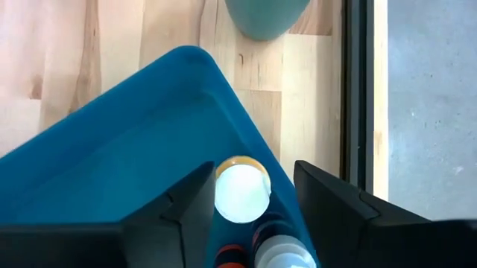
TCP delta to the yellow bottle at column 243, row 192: Left by 0.01 meters, down by 0.01 meters, back by 0.00 meters.
